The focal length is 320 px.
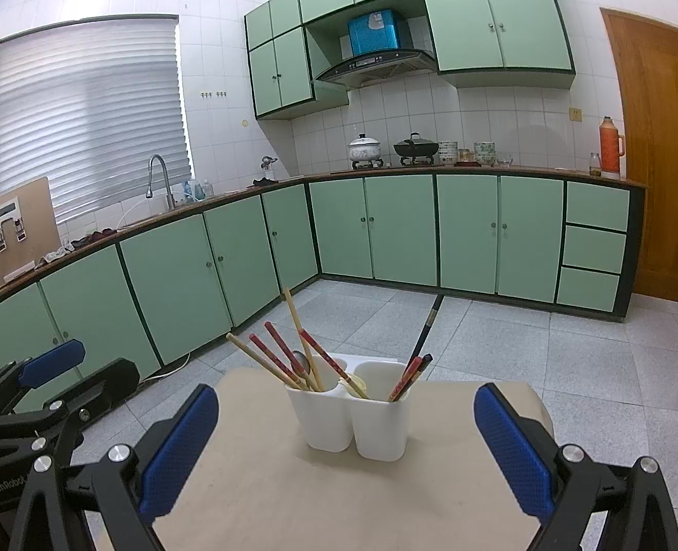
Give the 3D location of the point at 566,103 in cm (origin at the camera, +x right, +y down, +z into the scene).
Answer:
(141.6, -113.3, 138.6)

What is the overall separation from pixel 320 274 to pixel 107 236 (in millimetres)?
1567

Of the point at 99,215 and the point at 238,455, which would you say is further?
the point at 99,215

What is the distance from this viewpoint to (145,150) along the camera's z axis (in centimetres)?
165.7

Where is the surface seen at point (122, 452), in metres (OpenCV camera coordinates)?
(-0.061, 0.047, 0.062)

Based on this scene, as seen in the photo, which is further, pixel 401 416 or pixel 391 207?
pixel 391 207

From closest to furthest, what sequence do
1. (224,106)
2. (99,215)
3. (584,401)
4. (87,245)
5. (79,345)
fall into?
1. (79,345)
2. (584,401)
3. (87,245)
4. (99,215)
5. (224,106)

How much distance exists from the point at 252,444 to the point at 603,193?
171.9 cm

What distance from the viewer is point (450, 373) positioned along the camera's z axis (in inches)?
47.89

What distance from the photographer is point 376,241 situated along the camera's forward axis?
2.026 m

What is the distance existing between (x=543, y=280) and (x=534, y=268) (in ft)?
0.289

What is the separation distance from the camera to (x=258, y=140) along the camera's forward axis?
7.831ft

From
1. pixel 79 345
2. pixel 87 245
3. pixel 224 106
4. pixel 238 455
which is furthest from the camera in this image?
pixel 224 106

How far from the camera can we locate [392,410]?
0.314 meters

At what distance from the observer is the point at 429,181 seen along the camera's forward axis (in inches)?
65.63

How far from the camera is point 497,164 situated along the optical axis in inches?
60.53

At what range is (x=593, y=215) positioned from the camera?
3.854 ft

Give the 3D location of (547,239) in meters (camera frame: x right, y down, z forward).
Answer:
(1.076, -0.206, 1.379)

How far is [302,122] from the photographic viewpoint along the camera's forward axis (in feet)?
8.527

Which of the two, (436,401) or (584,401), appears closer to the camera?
(436,401)

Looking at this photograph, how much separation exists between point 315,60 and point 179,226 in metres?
1.527

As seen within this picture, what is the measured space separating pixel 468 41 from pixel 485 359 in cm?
166.2

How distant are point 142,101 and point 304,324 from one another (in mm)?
1831
